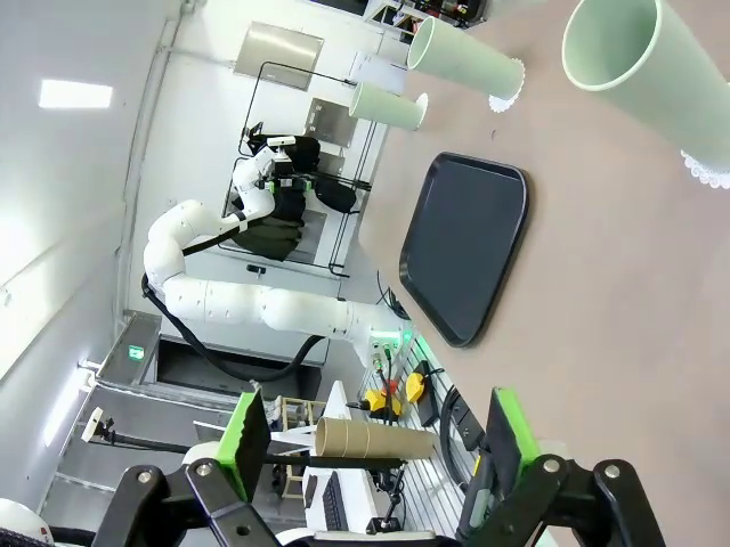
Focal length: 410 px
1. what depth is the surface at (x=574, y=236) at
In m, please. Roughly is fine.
About 0.40 m
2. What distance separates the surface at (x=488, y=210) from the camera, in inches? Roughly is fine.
About 23 in
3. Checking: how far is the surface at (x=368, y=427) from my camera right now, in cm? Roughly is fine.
About 83 cm
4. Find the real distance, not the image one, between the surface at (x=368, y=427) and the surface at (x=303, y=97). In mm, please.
About 3791 mm
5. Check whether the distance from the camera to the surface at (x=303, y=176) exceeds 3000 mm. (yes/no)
Yes
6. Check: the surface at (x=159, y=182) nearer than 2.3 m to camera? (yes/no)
No
